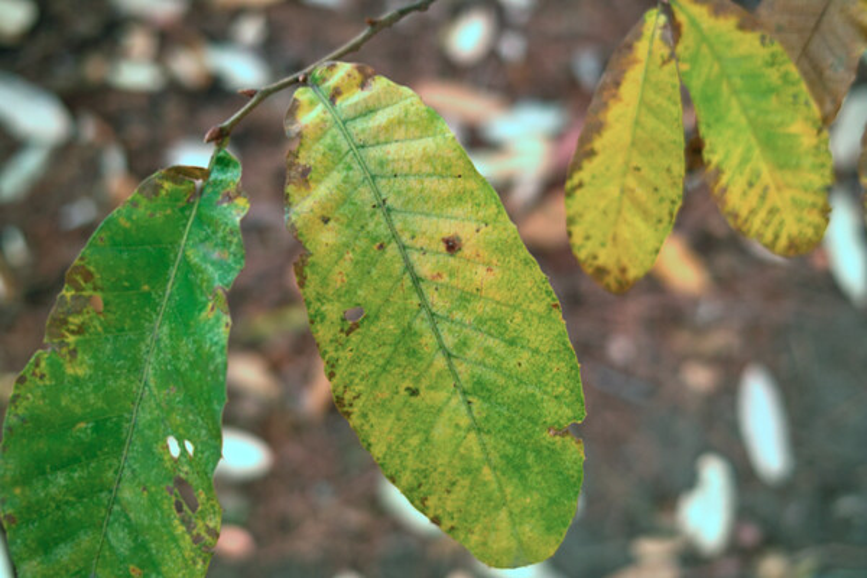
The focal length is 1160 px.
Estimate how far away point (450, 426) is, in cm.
26.9
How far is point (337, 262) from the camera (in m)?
0.271
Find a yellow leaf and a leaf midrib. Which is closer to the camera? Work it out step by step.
Yellow leaf: pixel (627, 162), depth: about 29.9 cm
Leaf midrib: pixel (426, 308), depth: about 27.1 cm
Comparison: 27.1 < 29.9
Answer: leaf midrib
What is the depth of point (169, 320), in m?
0.275
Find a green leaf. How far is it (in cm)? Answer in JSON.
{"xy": [434, 318], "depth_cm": 27.0}
